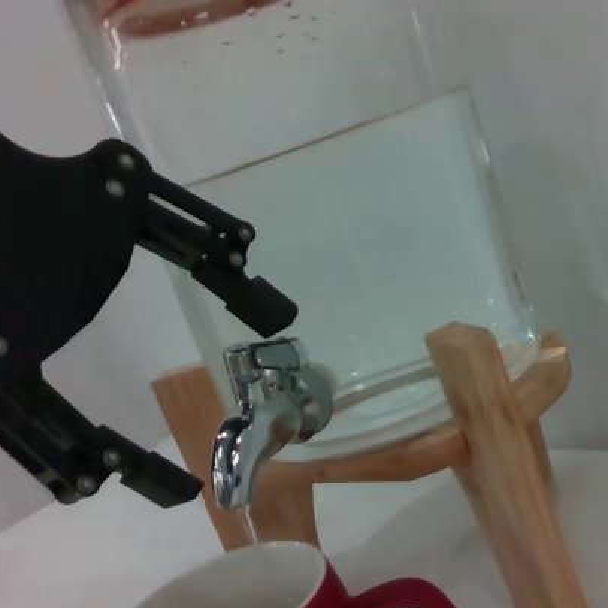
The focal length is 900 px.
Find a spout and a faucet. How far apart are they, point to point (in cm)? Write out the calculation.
Spout: at (251, 436), depth ≈ 33.5 cm
Faucet: at (284, 396), depth ≈ 34.9 cm
Gap across the image ≈ 1.8 cm
Depth gap = 34.9 − 33.5 = 1.4 cm
Total distance = √(gap across the image² + depth gap²) = √(1.8² + 1.4²) = 2.3 cm
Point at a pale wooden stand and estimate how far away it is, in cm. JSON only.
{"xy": [493, 444], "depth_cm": 33.8}
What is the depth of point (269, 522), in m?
0.452
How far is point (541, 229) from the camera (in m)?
0.509
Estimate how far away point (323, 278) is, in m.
0.365
